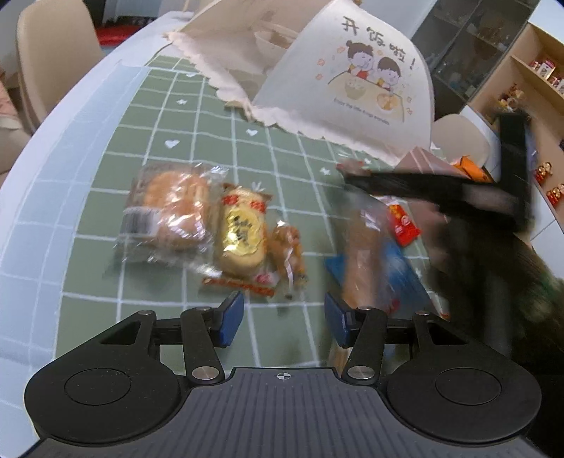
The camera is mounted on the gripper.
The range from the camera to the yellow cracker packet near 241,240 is 20.0 cm.
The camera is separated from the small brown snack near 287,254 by 21.0 cm.
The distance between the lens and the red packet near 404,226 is 32.3 cm.
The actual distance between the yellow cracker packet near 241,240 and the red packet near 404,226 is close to 22.8 cm.
